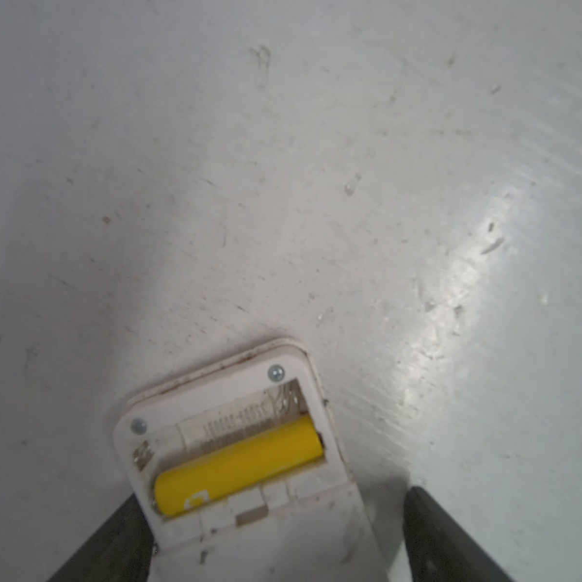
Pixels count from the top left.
[request] Is the remote situated farther than 3 cm from the tips of the gripper's fingers, straight-line? Return JSON.
[reply] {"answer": false}
[request] Imagine sliding the battery at (239,466) to where the remote at (307,529) is: how far left/right, up/down and forward/back does it go, by the camera's axes? Measure in centimeters. Positive means right and up and forward. Return JSON.
[reply] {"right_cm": 1.7, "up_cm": -1.5, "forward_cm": 0.0}
